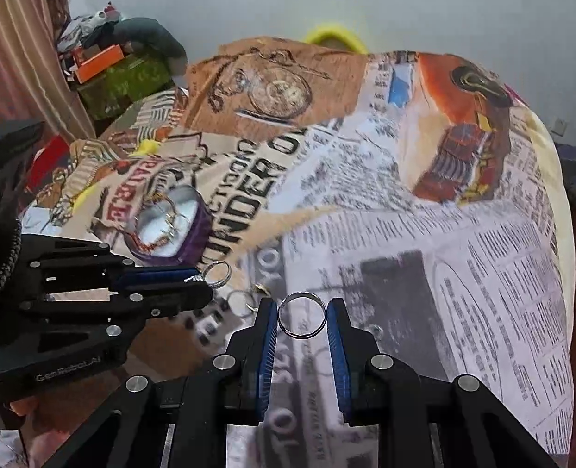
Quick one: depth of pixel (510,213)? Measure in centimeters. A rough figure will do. 24 cm or so.
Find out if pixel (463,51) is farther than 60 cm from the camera Yes
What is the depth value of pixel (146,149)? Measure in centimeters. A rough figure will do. It's roughly 56 cm from the lens.
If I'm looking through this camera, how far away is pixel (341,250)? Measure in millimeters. About 223 mm from the camera.
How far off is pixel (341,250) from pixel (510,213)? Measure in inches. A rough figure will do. Best guess: 8 in.
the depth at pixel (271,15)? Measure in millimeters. Pixel (271,15) sits about 1090 mm away.
